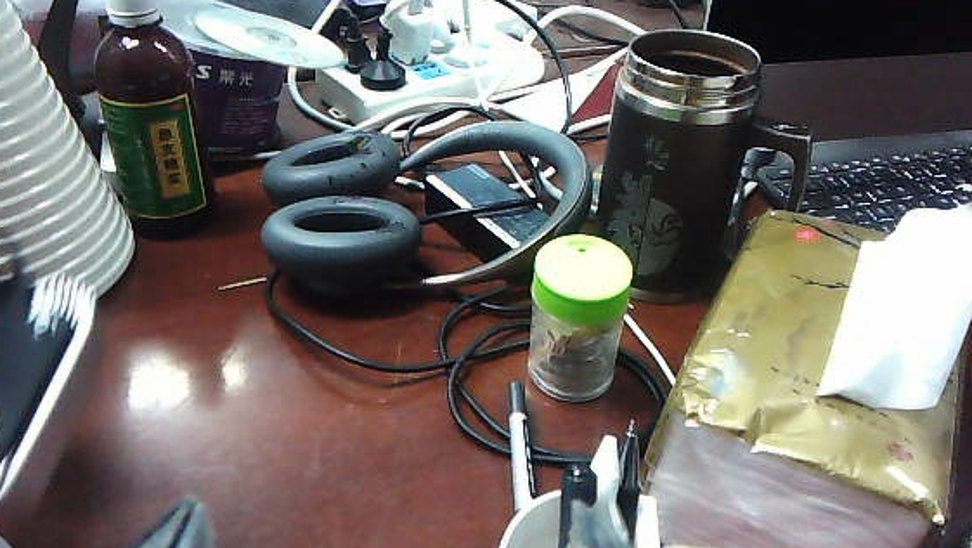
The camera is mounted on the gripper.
Operator: So is the green cap left of the fingers, or right of them?
Robot: right
Operator: The gripper tips — how far from the black pen located at [518, 411]?
Robot: 0.319 m
Operator: What's the approach distance from the fingertips to the big white ribbed cone?
Robot: 0.318 m
Operator: How far forward along the approach axis does the green cap sit relative to the gripper's fingertips?
Robot: 0.267 m
Operator: Looking at this frame, should the TCP go left to align with the big white ribbed cone?
Robot: yes
